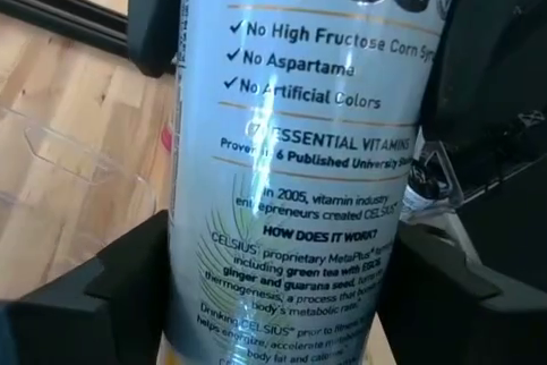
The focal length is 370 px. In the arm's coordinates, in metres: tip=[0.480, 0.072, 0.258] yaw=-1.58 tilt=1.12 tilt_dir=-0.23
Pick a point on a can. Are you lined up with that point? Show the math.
Can: pixel (309, 42)
Where the gripper would land if lowered vertically: (274, 228)
Gap right in the picture ≈ -0.025 m, after correcting for the viewing angle (in raw pixels, the point is right of the landing spot)
Gap up in the picture ≈ -0.005 m, after correcting for the viewing angle (in raw pixels, the point is above the landing spot)
Picture right, in the arm's axes = (cos(yaw), sin(yaw)) = (cos(-1.58), sin(-1.58)) = (-0.009, -1.000)
Picture up, in the arm's axes = (-sin(yaw), cos(yaw)) = (1.000, -0.009)
Move = gap right × picture right + gap up × picture up = -0.025 × (-0.009, -1.000) + (-0.005) × (1.000, -0.009) = (-0.005, 0.025) m
Target = tip + move = (0.480, 0.072) + (-0.005, 0.025) = (0.475, 0.097) m
Distance to move = √((-0.005)² + 0.025²) = 0.025 m
Lined up (within 0.02 m)? 0.025 ≥ 0.02, so no
